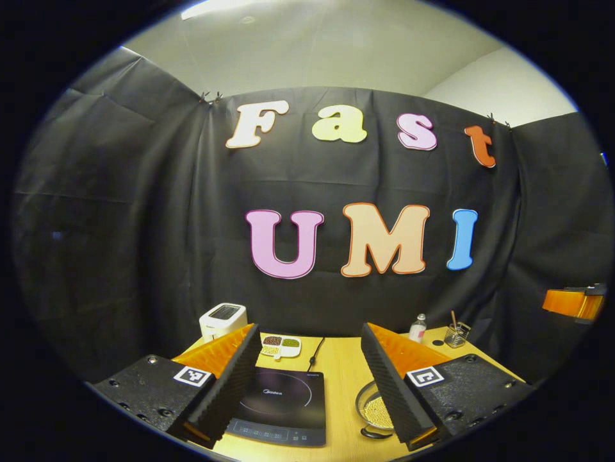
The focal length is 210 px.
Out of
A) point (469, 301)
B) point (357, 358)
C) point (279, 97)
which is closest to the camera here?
point (357, 358)

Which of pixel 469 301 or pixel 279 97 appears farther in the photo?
pixel 279 97

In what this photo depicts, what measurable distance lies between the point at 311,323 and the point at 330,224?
1.570 ft

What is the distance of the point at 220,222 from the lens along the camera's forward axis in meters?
0.86

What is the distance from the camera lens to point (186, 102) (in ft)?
2.52

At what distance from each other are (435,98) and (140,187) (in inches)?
68.13

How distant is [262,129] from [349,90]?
0.53 m

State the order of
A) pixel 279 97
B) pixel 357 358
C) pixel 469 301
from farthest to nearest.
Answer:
1. pixel 279 97
2. pixel 469 301
3. pixel 357 358

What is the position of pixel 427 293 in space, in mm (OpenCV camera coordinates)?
(511, 302, 729)

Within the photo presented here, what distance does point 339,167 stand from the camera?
0.81 metres

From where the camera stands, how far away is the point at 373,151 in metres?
0.77

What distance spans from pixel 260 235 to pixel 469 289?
0.99 m

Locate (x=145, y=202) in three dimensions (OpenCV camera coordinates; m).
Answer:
(-0.665, -0.135, 0.636)

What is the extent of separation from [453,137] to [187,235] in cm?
143.2

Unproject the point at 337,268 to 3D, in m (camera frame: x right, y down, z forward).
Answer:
(0.119, 0.167, 0.784)

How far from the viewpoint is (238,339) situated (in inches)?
4.46

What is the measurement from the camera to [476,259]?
0.70m

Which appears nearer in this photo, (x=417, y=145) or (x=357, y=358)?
(x=357, y=358)

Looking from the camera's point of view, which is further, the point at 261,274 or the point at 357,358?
the point at 261,274

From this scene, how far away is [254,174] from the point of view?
86.0cm

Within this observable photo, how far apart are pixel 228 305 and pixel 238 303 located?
0.09 metres

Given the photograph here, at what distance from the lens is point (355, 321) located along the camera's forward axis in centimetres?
77.1

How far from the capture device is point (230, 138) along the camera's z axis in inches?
35.52
